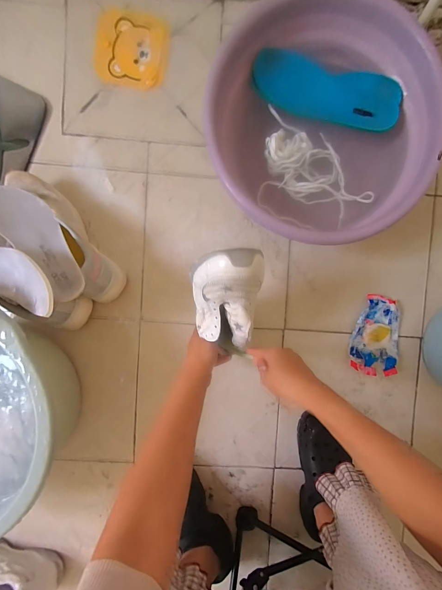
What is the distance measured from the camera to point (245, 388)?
53.8 centimetres

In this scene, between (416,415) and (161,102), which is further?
(161,102)

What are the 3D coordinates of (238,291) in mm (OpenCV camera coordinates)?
(26, 1, 349)

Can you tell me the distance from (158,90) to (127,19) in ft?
0.461

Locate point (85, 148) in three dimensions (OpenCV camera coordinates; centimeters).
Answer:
(-25.7, -27.5, 61.9)

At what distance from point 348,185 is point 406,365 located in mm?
396

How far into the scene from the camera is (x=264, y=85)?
1.685 ft

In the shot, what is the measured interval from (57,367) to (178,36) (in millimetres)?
694

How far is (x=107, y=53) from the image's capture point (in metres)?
0.638

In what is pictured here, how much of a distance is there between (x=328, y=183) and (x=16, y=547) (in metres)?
0.958

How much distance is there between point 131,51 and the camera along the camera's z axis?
2.087 ft

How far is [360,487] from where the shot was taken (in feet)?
0.946

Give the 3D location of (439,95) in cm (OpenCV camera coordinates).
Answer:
(34.6, -30.4, 43.0)

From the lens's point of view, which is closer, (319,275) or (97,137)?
(319,275)

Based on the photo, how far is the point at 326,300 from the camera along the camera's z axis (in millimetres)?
547

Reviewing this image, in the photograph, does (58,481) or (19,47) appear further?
(19,47)

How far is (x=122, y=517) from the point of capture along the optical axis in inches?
9.66

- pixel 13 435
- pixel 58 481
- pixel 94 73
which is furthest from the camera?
pixel 94 73

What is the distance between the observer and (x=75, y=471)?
54.3cm

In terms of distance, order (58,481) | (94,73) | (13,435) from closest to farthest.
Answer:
1. (13,435)
2. (58,481)
3. (94,73)

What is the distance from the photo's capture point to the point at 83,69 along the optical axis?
63.4 cm

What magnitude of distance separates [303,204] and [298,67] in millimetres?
221

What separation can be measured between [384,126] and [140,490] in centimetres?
65.8
